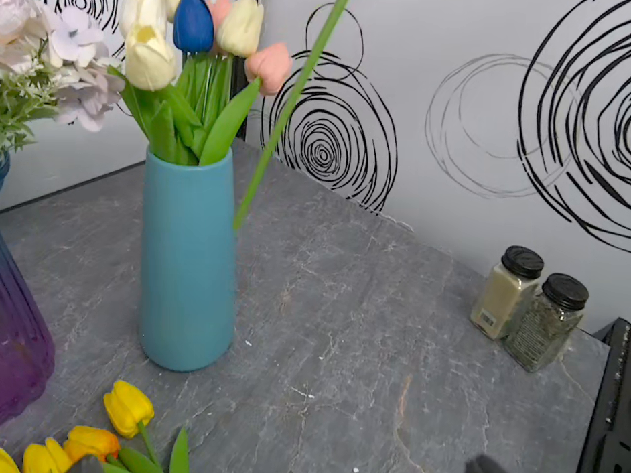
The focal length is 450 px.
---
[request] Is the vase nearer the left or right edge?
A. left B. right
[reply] A
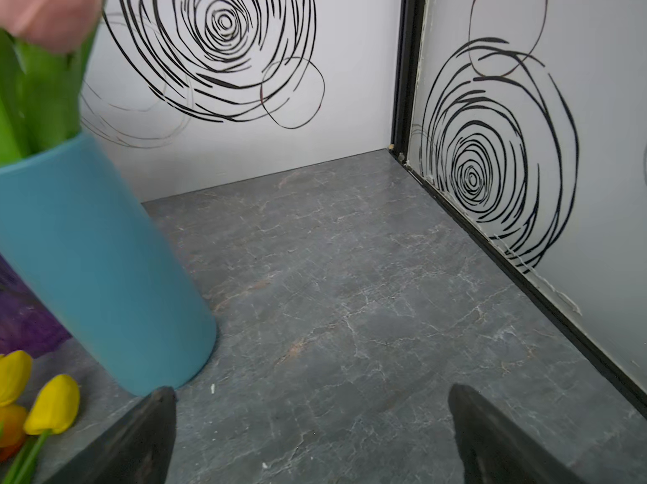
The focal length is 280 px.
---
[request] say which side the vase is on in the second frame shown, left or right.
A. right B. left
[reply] B
